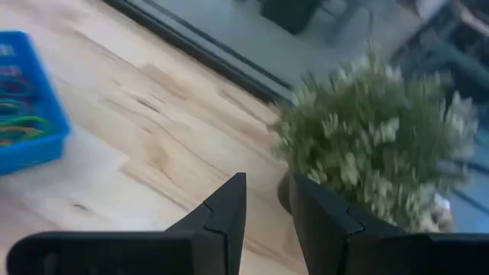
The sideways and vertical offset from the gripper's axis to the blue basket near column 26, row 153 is 21.9 centimetres to the left and 3.9 centimetres down.
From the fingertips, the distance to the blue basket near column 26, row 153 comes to 25.1 centimetres.
